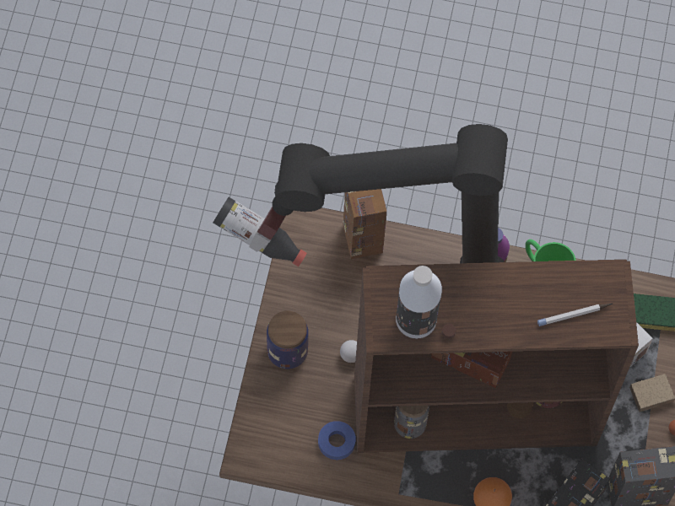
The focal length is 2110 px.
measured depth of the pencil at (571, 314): 3.49 meters
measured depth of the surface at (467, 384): 3.71 meters
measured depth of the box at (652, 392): 3.98 meters
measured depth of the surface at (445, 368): 3.72 meters
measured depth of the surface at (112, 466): 4.79 meters
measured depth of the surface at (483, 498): 3.85 meters
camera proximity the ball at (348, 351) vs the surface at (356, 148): The ball at (348, 351)
